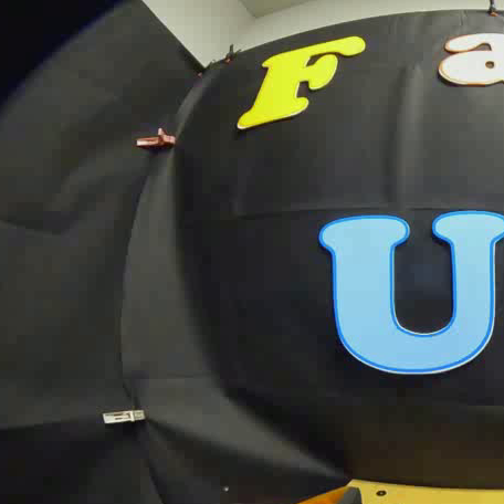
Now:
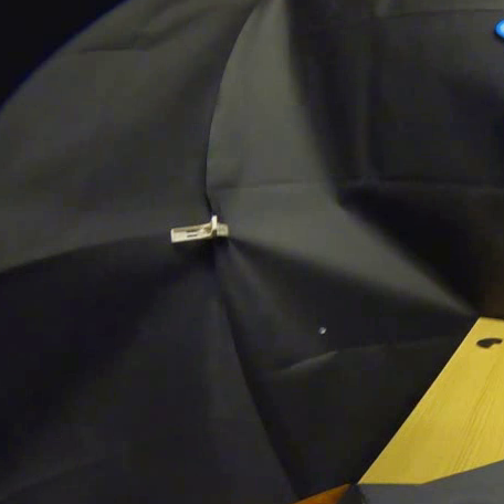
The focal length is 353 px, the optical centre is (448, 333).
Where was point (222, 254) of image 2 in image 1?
[142, 431]
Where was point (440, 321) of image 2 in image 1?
[318, 482]
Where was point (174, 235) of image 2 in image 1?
[106, 418]
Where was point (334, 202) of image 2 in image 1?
[221, 394]
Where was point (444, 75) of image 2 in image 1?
[285, 289]
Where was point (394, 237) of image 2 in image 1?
[267, 421]
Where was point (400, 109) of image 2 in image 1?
[258, 319]
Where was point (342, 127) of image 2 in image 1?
[219, 330]
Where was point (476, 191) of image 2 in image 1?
[320, 390]
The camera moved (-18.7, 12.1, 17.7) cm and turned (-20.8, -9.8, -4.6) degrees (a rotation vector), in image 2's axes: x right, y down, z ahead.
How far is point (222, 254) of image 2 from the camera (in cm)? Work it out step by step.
Same point in image 1: (142, 431)
Lens distortion: too large to triangulate
Estimated depth ≈ 49.4 cm
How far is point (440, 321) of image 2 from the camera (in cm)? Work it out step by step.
Same point in image 1: (318, 482)
Lens distortion: too large to triangulate
Estimated depth ≈ 69.6 cm
